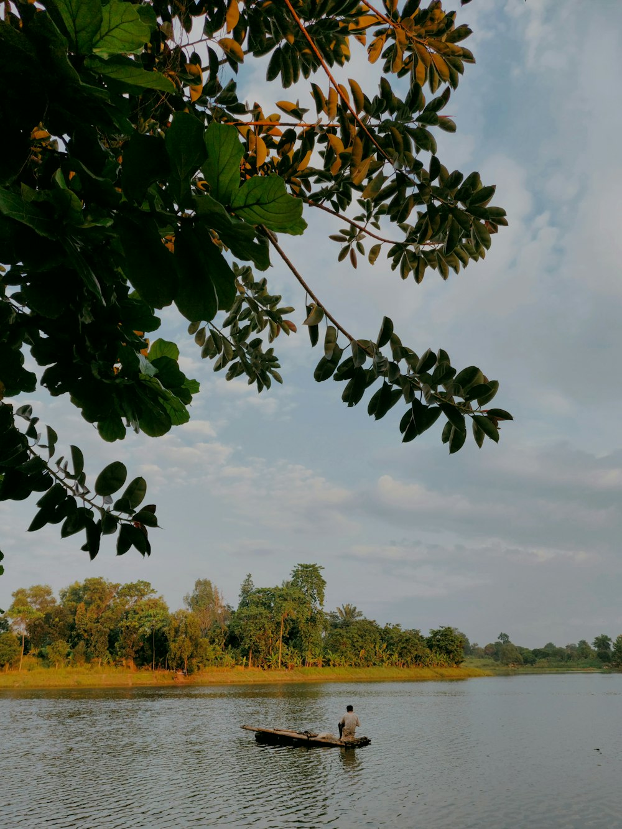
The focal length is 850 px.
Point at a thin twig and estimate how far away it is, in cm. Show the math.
Pixel: (305, 283)
Edge pixels: (261, 226), (359, 346)
Apparent span = √((359 − 261)² + (346 − 226)²) = 155 px
Physical span ≈ 50.3 cm
Depth = focal length × physical span ÷ apparent span = 850 × 50.3 ÷ 155 = 275.8 cm
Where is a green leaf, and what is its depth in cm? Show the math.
Pixel: (147, 259)
Edge pixels: (130, 214), (164, 306)
Apparent span = √((164 − 130)² + (306 − 214)²) = 98 px
Physical span ≈ 18.4 cm
Depth = focal length × physical span ÷ apparent span = 850 × 18.4 ÷ 98 = 159.6 cm
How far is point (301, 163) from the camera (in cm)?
304.3
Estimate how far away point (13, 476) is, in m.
2.401
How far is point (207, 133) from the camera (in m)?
1.481
